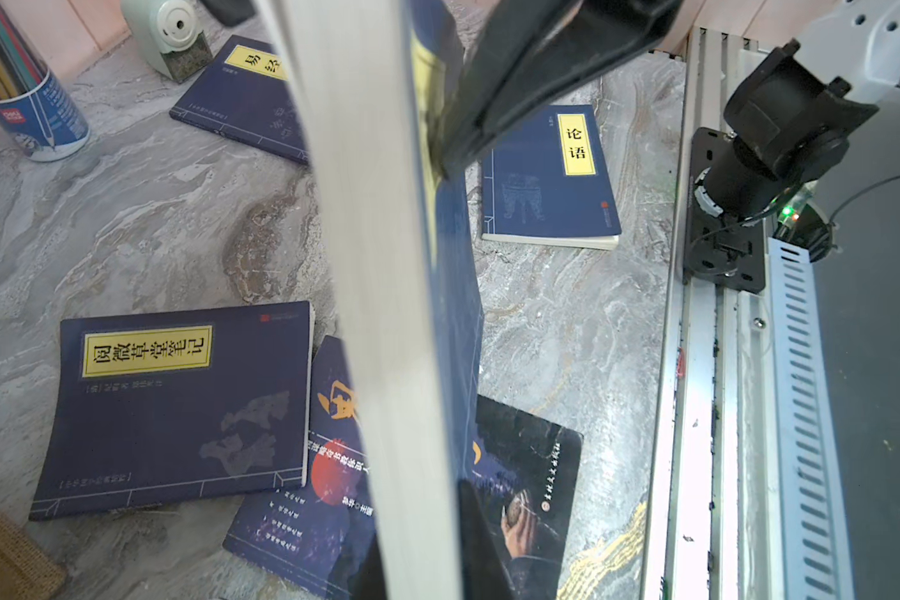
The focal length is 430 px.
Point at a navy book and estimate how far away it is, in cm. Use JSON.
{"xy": [183, 390], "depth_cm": 31.3}
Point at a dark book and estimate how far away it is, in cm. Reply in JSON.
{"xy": [238, 103], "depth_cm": 47.9}
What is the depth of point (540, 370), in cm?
35.1
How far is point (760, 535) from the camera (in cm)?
29.8
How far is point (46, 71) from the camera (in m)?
0.404
